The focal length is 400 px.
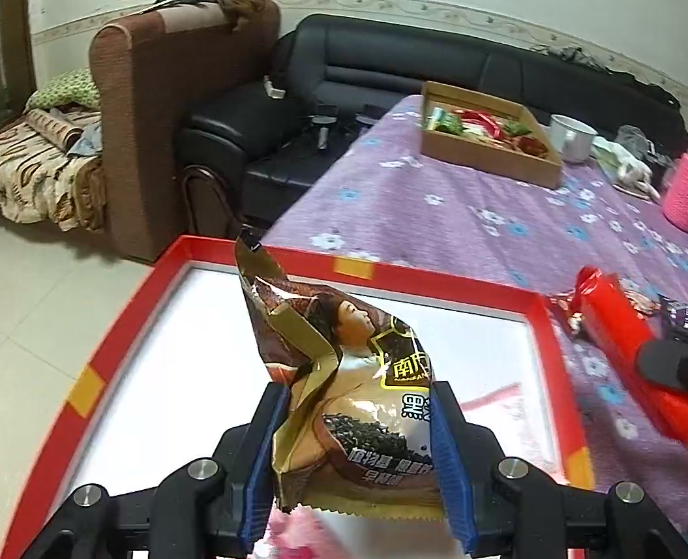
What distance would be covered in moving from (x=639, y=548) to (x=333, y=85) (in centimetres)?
166.7

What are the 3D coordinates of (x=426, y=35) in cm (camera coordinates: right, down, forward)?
(33.0, -100.1, 140.8)

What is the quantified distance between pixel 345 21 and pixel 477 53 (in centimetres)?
57.1

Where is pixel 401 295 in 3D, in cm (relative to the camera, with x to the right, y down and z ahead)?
(4.0, 1.1, 27.9)

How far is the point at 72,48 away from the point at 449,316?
3.041m

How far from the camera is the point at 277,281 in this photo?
4.98 inches

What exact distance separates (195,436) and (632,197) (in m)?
0.680

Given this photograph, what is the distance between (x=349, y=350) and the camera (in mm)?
124

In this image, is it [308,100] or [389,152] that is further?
[308,100]

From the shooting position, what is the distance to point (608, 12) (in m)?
1.209

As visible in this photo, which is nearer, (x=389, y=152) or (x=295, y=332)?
(x=295, y=332)

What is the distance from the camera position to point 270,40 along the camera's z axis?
1.542 m

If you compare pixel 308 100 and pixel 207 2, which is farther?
pixel 308 100

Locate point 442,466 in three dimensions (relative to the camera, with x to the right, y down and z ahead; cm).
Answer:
(2.4, 4.6, 9.0)

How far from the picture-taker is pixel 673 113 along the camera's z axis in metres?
1.197

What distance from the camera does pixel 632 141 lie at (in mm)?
1023

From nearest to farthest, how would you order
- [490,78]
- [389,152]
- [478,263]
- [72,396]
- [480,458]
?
1. [480,458]
2. [72,396]
3. [478,263]
4. [389,152]
5. [490,78]

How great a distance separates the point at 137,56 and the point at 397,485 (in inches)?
49.61

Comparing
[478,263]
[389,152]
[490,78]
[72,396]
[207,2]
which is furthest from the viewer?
[490,78]

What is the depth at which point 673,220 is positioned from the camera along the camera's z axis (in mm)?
475

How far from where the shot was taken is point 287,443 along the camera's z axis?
9.7 cm

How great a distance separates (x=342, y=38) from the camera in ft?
4.765

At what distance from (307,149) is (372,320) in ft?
4.362
